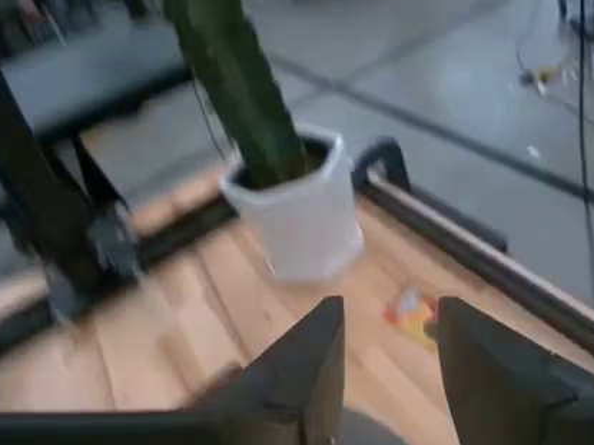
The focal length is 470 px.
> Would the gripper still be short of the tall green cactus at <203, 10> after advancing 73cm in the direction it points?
No.
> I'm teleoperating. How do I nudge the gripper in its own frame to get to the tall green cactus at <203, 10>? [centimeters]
Left: 13.1cm, up: 9.7cm, forward: 32.1cm.
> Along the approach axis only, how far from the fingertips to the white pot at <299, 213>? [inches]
About 14.3in.
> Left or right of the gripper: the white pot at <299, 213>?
Left.
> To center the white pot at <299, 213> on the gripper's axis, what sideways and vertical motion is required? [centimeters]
Left: 6.5cm, down: 9.1cm.
